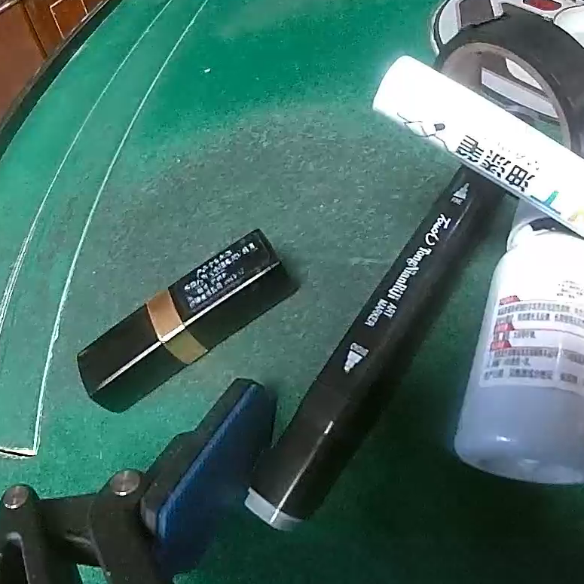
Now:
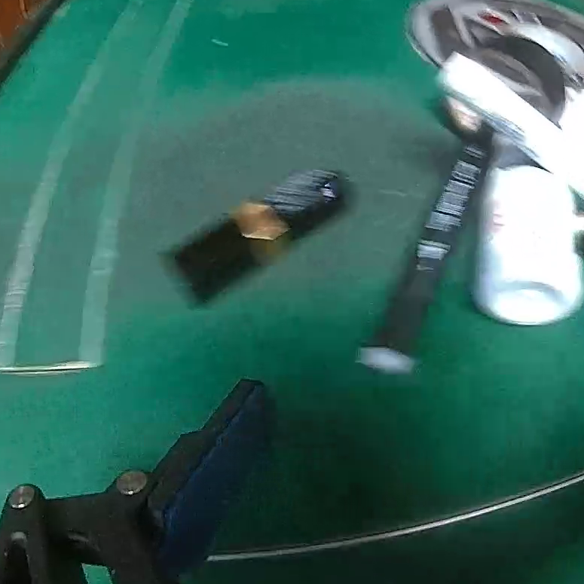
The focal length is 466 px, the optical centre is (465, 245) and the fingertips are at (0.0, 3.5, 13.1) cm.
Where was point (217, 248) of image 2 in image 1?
[118, 348]
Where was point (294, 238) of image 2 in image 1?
[212, 330]
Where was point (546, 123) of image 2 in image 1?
[566, 156]
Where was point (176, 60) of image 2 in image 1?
[162, 99]
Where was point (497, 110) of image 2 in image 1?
[482, 144]
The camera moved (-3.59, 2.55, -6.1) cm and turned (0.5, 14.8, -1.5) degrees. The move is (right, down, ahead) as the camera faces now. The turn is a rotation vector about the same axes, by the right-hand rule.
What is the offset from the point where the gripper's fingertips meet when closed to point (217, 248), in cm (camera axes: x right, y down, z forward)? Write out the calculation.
Same point in image 1: (118, 348)
Lens distortion: too large to triangulate
Estimated depth ≈ 15.4 cm
Right of the camera ≈ -9.1 cm
Down from the camera ≈ 0.1 cm
From the fingertips = (right, down, depth) - fingertips = (-9.1, 0.1, 15.4) - (0.0, 3.5, 13.1) = (-9.1, -3.4, 2.3) cm
Between the fingers? no
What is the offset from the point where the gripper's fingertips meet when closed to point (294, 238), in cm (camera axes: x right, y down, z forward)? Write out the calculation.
Same point in image 1: (212, 330)
Lens distortion: large, but it has little effect on this depth
Without the rotation = (212, 330) rotated by (-0.5, -14.8, 1.5) degrees = (22, 343)
Disparity in x = 22 - 294 = -272 px
Pixels from centre = 22 - 465 = -443 px
Depth = (focal length * move right - pixels from centre * move ahead) / disparity = (466 * (-3.59) - (-443) * (-6.1)) / (-272) = (-1672.94 - 2702.3) / (-272) = -4375.24 / (-272) = 16.1 cm
Right of the camera ≈ -6.2 cm
Down from the camera ≈ -0.3 cm
From the fingertips = (right, down, depth) - fingertips = (-6.2, -0.3, 16.1) - (0.0, 3.5, 13.1) = (-6.2, -3.8, 3.0) cm
Between the fingers? no
